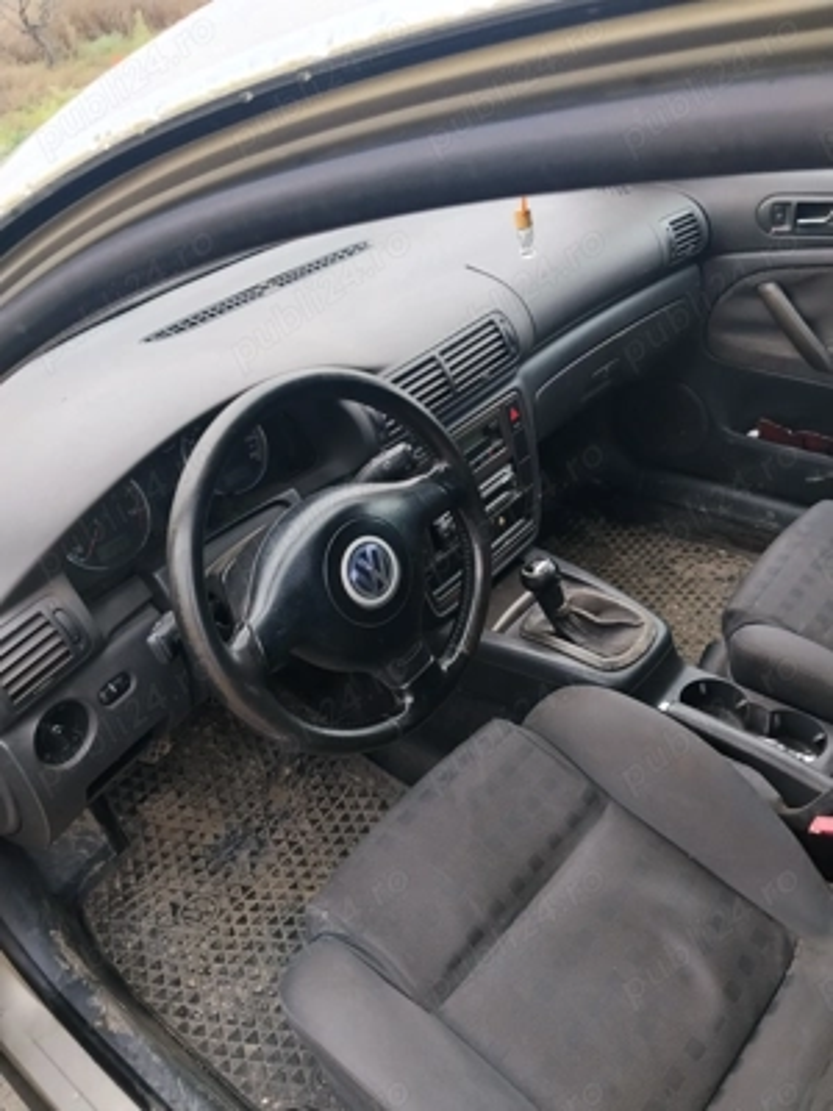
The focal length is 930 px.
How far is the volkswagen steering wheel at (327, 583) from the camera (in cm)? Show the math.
Edges: (327, 368), (327, 749)
Actual span ≈ 38.3 cm
Span in pixels = 749 - 368 = 381 px
Depth = focal length · actual span / span in pixels = 930 · 38.3 / 381 = 93.5 cm
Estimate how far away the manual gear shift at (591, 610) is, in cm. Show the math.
Edges: (520, 571), (646, 648)
Actual span ≈ 20.0 cm
Span in pixels = √((646 - 520)² + (648 - 571)²) = 148 px
Depth = focal length · actual span / span in pixels = 930 · 20.0 / 148 = 125.7 cm
